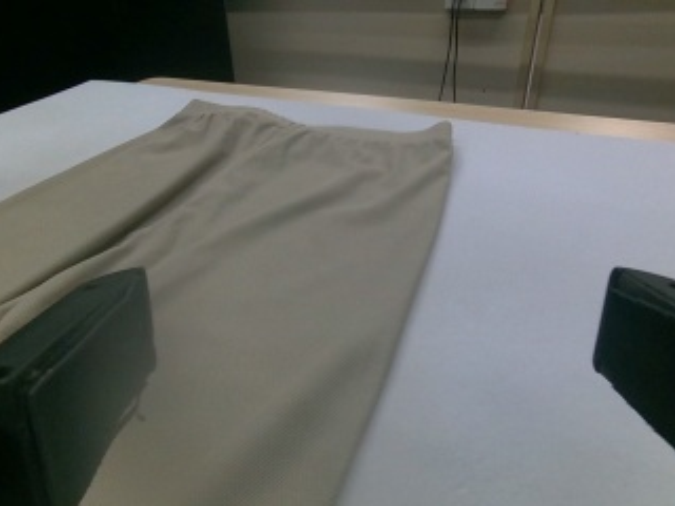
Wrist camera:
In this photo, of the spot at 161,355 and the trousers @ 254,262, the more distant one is the trousers @ 254,262.
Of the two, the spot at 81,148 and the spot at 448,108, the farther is the spot at 448,108.
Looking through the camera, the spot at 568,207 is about 0.280 meters away.
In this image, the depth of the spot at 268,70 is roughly 1.637 meters.
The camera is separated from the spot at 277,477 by 0.157 meters.
